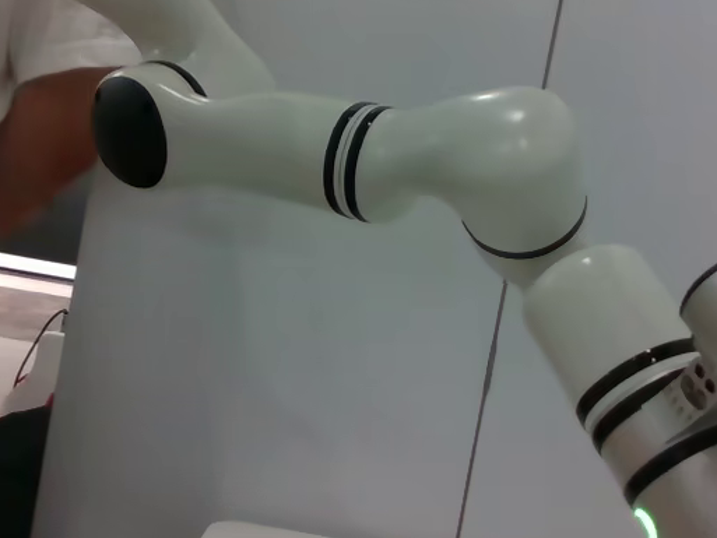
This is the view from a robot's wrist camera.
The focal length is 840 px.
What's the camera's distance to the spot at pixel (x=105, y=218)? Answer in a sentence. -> The range from the camera to the spot at pixel (x=105, y=218) is 73.0 cm.
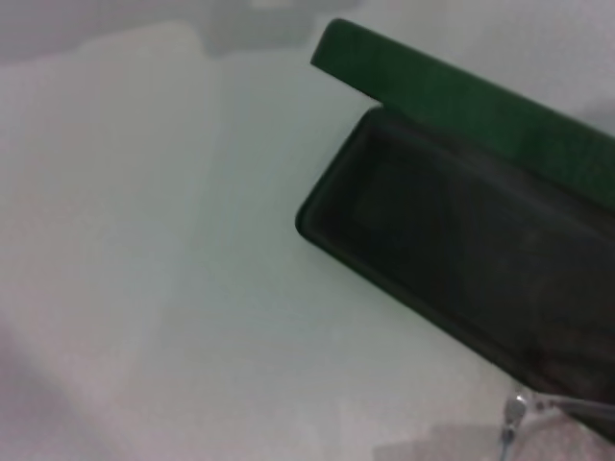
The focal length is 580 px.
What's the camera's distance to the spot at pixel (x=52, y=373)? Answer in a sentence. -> The range from the camera to the spot at pixel (x=52, y=373) is 27.0 cm.
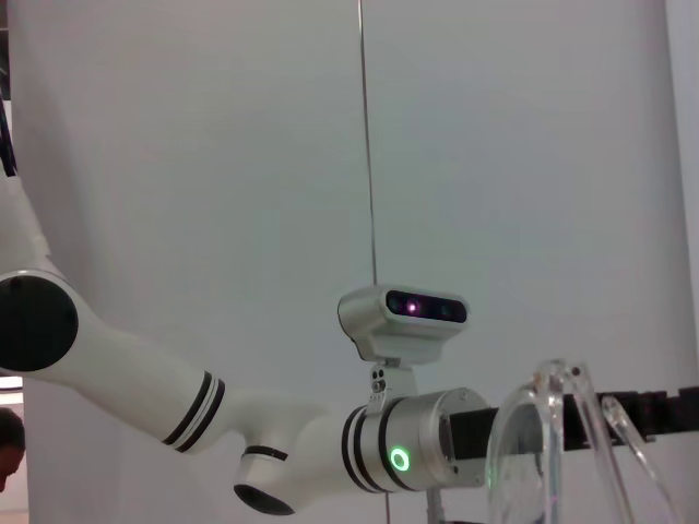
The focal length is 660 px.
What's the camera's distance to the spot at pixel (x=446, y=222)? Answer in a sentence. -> The range from the camera to the spot at pixel (x=446, y=222) is 72.9 cm.
